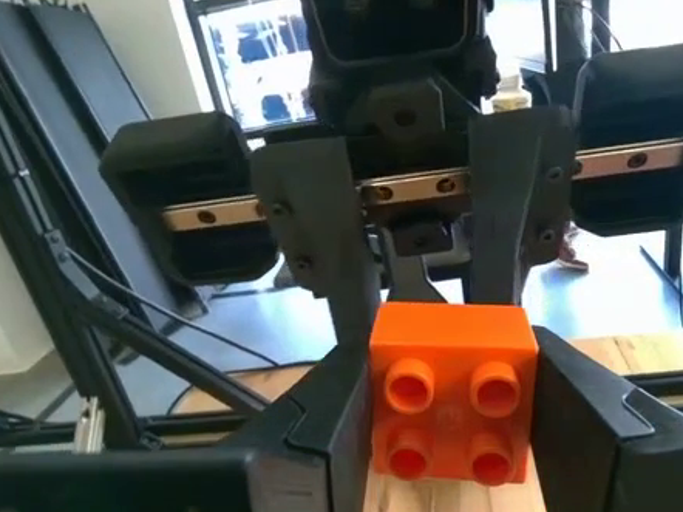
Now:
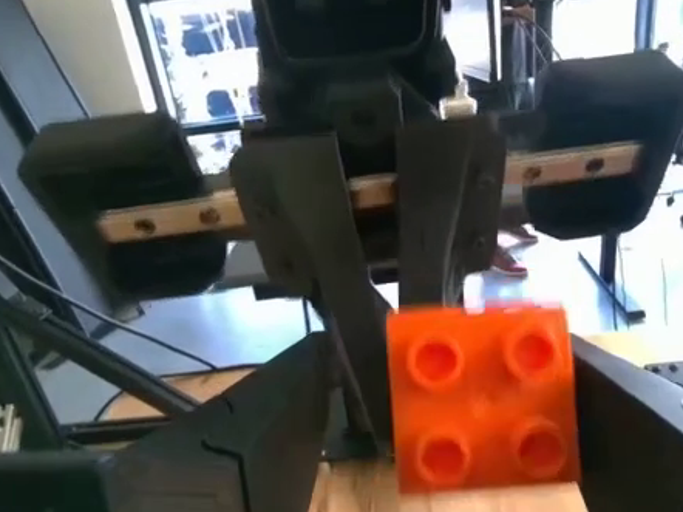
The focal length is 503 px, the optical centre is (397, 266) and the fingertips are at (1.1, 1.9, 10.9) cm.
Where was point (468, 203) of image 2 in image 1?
[537, 196]
